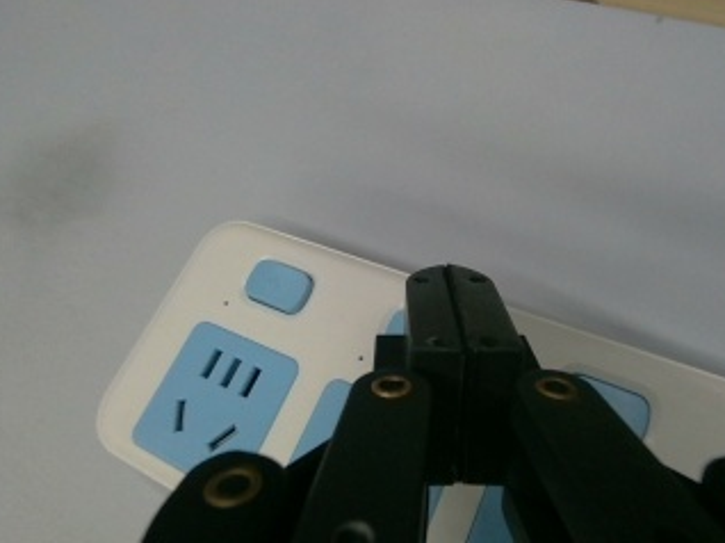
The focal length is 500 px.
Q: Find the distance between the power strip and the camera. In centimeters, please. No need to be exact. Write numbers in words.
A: thirteen centimetres
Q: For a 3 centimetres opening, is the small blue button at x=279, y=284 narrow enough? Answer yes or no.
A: yes
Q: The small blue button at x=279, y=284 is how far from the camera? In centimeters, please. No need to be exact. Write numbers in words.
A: thirteen centimetres
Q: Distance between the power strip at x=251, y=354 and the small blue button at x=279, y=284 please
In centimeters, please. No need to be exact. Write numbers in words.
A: two centimetres
